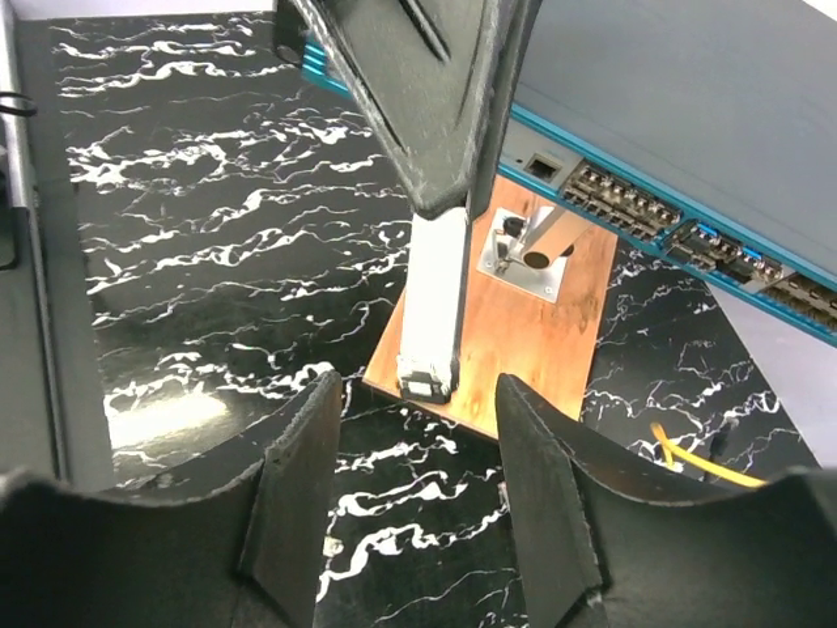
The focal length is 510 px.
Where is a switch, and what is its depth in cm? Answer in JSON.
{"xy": [680, 92], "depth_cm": 29.6}
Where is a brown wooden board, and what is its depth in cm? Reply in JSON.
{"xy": [536, 340], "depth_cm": 56.4}
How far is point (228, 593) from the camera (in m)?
0.065
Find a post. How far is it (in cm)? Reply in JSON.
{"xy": [530, 250], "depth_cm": 53.0}
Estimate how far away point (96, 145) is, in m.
0.564
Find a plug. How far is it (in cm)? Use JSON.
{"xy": [432, 308], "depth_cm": 12.3}
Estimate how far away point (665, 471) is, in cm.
8.0
